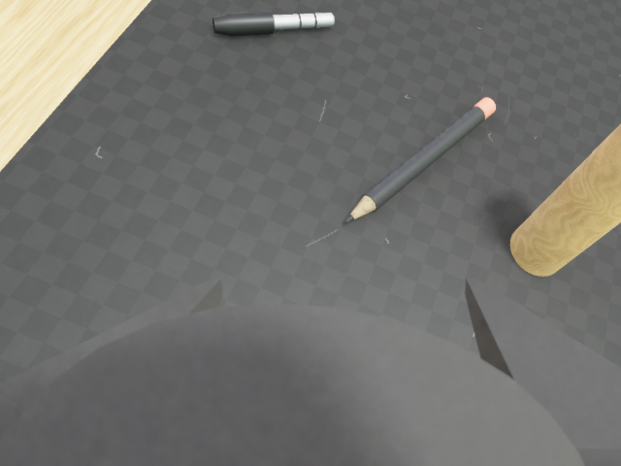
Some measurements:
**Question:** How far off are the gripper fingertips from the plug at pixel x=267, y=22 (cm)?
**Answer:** Around 16.4 centimeters, I'd say.

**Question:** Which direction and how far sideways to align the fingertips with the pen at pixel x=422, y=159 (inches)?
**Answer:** I'd say 1.0 inches to the right.

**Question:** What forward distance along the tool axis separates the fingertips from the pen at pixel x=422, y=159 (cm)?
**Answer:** 11.1 centimeters or so.

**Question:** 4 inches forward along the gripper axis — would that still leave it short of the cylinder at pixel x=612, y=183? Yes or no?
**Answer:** No

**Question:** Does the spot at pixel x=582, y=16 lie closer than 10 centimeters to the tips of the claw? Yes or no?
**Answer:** No

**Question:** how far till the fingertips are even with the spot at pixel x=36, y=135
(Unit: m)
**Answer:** Approximately 0.086 meters.

